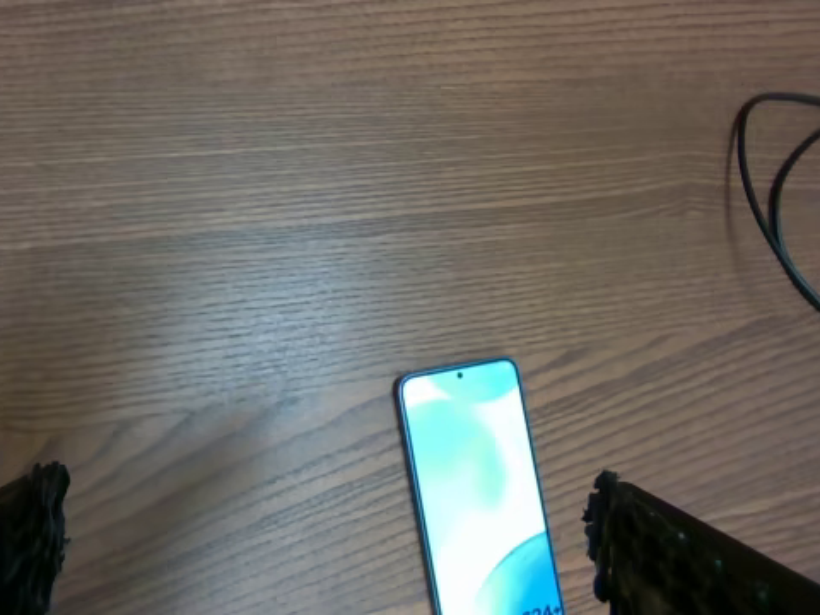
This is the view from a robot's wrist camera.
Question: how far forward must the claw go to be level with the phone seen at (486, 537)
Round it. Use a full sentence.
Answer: In the gripper's forward direction, the gap from the tips to the phone seen at (486, 537) measures 6 in.

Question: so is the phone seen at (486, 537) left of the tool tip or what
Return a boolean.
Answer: False

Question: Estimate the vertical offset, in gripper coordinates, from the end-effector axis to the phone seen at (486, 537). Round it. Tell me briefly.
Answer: It's 7 in down in the gripper's frame.

